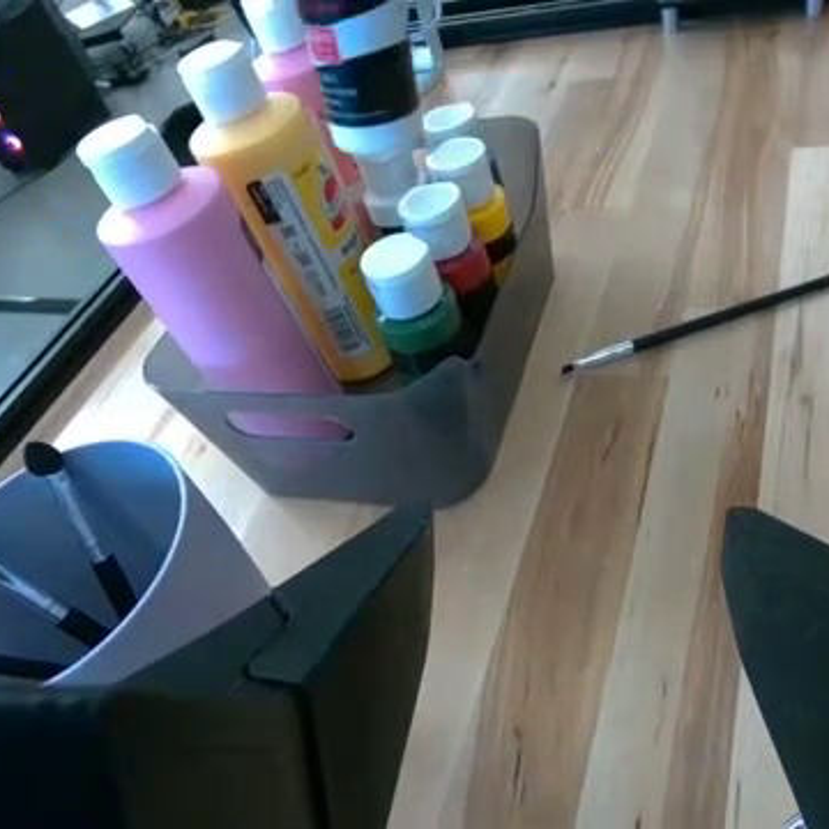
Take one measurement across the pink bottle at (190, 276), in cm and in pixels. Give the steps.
True size ≈ 4.4 cm
Edges: (148, 302), (248, 242)
Apparent size = √((248 - 148)² + (302 - 242)²) = 117 px
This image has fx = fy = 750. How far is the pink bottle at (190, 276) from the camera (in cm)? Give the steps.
Depth = focal length × true size / apparent size = 750 × 4.4 / 117 = 28.2 cm
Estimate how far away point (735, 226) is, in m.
0.409
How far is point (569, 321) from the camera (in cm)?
39.0
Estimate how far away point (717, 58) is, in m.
0.545
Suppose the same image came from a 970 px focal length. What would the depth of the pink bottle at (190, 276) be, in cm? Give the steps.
Depth = focal length × true size / apparent size = 970 × 4.4 / 117 = 36.5 cm
